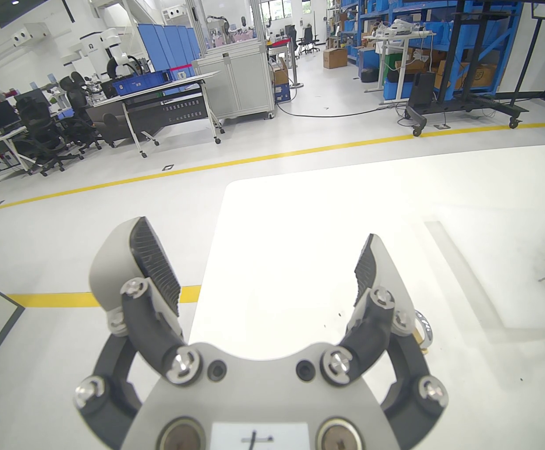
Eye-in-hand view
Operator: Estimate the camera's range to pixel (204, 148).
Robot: 9 feet
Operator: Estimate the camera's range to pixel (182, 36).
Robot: 19 feet
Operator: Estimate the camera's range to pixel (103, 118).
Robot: 10 feet
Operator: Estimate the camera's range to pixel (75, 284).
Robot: 4 feet
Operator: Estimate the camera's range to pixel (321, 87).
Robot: 13 feet
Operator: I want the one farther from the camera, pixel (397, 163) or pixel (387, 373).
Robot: Pixel (397, 163)
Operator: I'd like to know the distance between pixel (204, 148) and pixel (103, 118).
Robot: 6 feet
